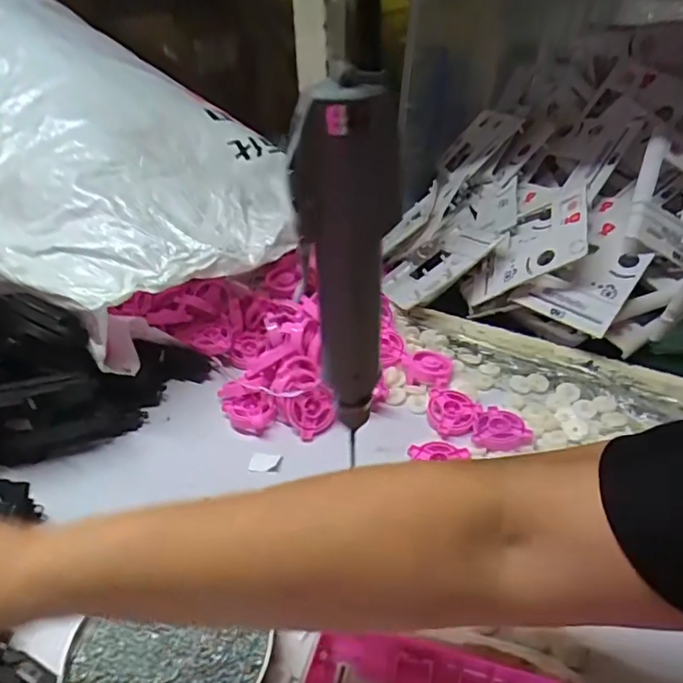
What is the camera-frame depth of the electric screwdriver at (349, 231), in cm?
28.2
